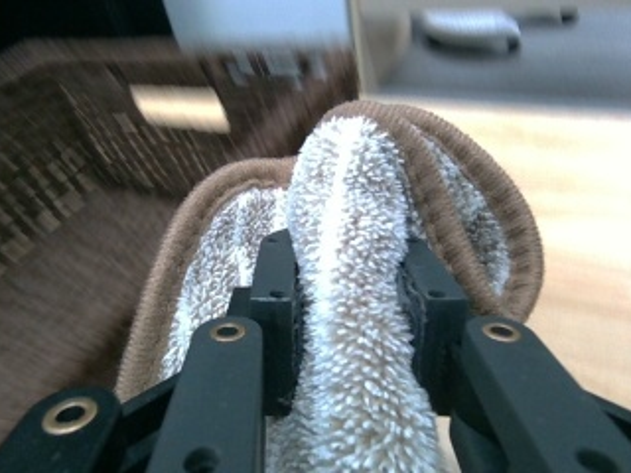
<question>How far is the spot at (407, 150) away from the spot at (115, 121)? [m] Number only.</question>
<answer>0.282</answer>
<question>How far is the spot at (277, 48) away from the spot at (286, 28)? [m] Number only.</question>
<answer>1.432</answer>
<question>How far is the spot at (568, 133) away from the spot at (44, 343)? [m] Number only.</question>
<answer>0.399</answer>
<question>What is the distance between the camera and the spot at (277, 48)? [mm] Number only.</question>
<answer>228</answer>
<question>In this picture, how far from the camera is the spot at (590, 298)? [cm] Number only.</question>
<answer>23.1</answer>
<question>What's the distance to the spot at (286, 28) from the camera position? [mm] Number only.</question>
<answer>1509</answer>
